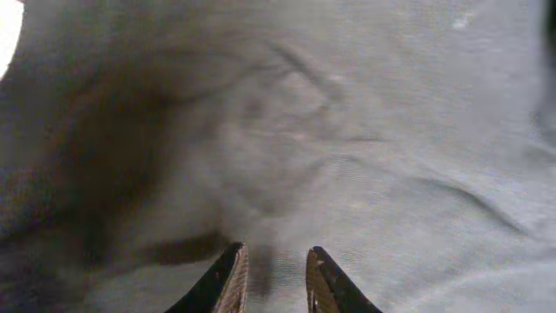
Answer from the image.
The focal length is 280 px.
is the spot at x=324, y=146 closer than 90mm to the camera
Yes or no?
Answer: No.
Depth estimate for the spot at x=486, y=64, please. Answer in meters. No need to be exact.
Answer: Around 0.13m.
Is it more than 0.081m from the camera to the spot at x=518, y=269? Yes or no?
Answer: Yes.
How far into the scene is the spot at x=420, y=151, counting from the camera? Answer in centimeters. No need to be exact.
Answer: Estimated at 14cm.
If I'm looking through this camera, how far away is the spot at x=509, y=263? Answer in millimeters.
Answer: I'd estimate 173mm.
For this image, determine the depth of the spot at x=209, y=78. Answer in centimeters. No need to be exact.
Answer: 11cm from the camera.
